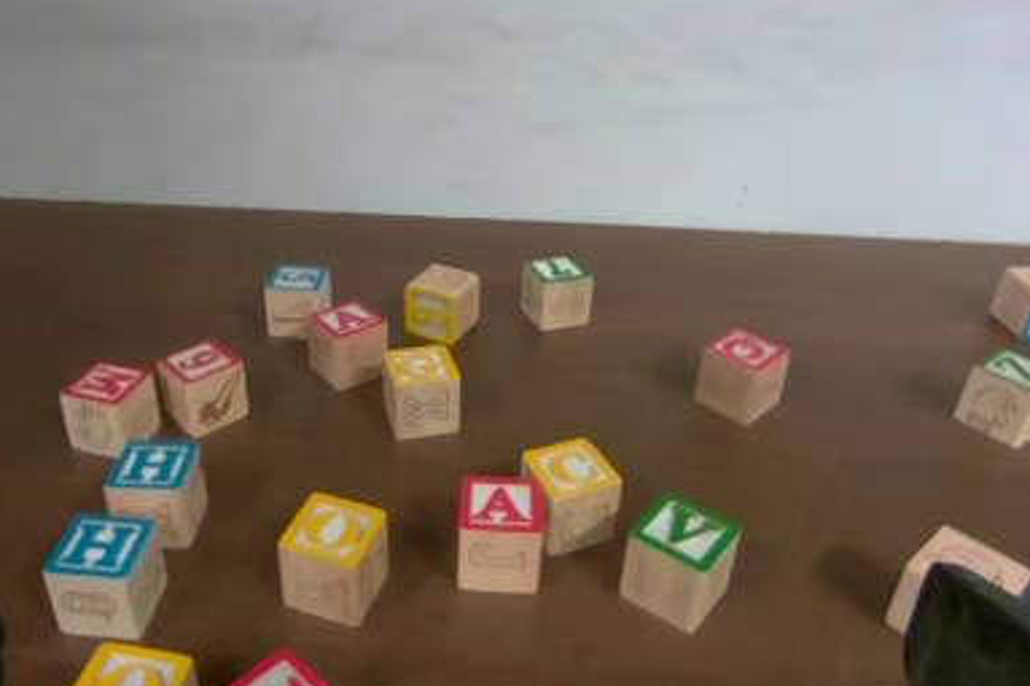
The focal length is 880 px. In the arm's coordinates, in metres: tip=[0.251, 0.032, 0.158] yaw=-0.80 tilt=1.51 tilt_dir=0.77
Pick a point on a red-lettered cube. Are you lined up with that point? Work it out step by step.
Red-lettered cube: at (111, 410)
Going straight down, the gripper lands: below the picture
Offset right in the picture: about -0.134 m
Offset up in the picture: about 0.246 m
Picture right, in the arm's axes = (cos(yaw), sin(yaw)) = (cos(-0.80), sin(-0.80)) = (0.697, -0.717)
Picture up, in the arm's axes = (-sin(yaw), cos(yaw)) = (0.717, 0.697)
Move = offset right * picture right + offset up * picture up = -0.134 * (0.697, -0.717) + 0.246 * (0.717, 0.697) = (0.083, 0.268) m
Target = tip + move = (0.251, 0.032) + (0.083, 0.268) = (0.334, 0.300) m
Distance to move = sqrt(0.083^2 + 0.268^2) = 0.281 m
Lined up (within 0.02 m)? 0.281 >= 0.02, so no
